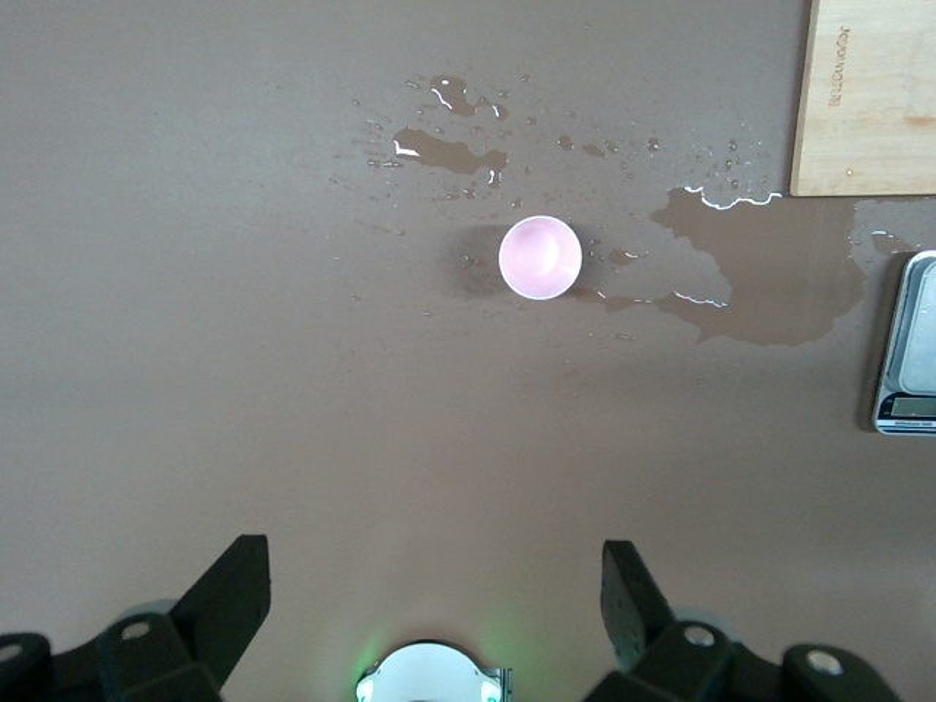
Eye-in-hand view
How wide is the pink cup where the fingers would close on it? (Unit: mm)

79

